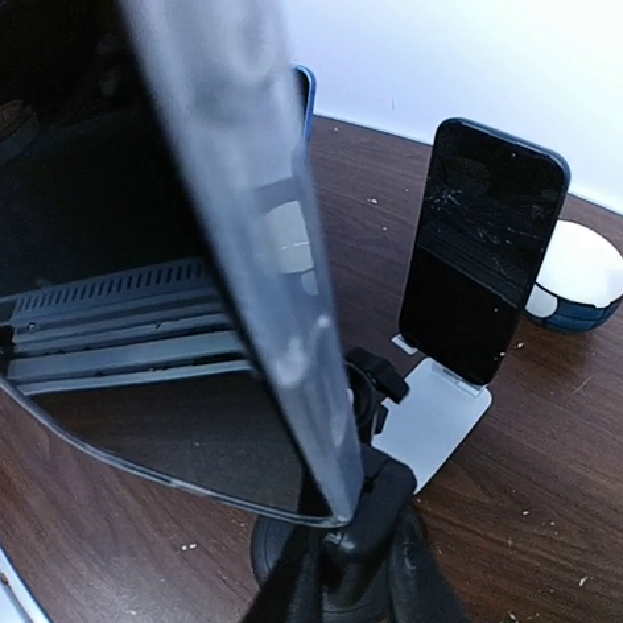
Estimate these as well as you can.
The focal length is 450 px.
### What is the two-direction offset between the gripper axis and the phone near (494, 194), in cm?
6.9 cm to the right, then 5.3 cm up

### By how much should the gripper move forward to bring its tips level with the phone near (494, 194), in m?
~0.146 m

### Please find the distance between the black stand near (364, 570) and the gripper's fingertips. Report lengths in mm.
~15 mm

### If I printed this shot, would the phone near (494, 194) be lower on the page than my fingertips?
no

